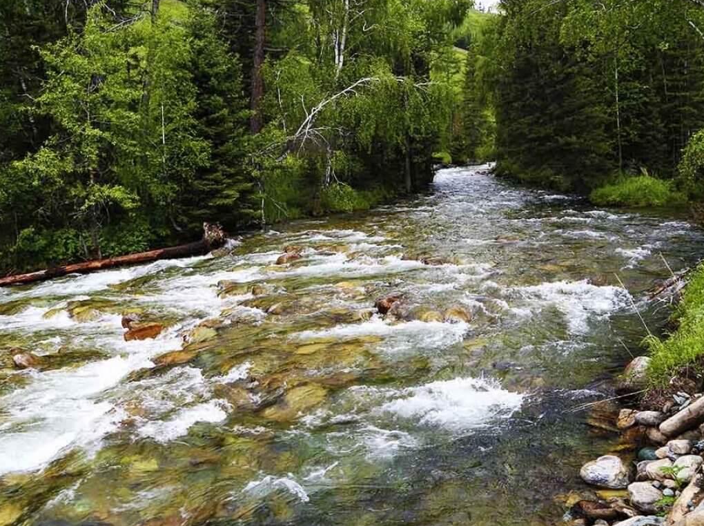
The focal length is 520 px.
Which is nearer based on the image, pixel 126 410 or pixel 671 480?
pixel 671 480

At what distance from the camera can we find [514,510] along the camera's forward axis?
4.55 m

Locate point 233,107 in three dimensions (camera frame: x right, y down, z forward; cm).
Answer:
(-454, -599, 1978)

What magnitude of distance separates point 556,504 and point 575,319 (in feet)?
16.9

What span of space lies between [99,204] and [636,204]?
2189cm

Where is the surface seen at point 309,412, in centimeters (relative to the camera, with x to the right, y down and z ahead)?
(-53, 188, 659)

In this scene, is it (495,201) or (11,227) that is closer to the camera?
(11,227)

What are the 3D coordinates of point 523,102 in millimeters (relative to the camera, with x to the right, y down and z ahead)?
(9510, -8897, 27923)

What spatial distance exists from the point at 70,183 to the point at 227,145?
5316mm

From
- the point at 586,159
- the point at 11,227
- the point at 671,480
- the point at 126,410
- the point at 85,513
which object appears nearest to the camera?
the point at 671,480

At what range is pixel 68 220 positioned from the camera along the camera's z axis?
16.4 m

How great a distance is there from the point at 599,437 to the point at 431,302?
4982mm

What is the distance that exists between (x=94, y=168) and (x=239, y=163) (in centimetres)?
571

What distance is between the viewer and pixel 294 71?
22.4 metres

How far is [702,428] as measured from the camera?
4612mm

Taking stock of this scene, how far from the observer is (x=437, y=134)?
31420 mm

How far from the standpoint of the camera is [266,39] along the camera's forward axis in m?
26.2

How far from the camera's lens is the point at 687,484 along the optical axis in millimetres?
3969

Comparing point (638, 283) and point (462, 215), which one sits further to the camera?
point (462, 215)

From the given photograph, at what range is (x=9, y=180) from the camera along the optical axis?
14.8 m

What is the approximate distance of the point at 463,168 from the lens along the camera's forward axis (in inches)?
2223

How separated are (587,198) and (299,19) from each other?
59.4 ft

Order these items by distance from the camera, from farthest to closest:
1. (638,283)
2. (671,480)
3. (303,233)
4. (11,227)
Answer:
(303,233)
(11,227)
(638,283)
(671,480)
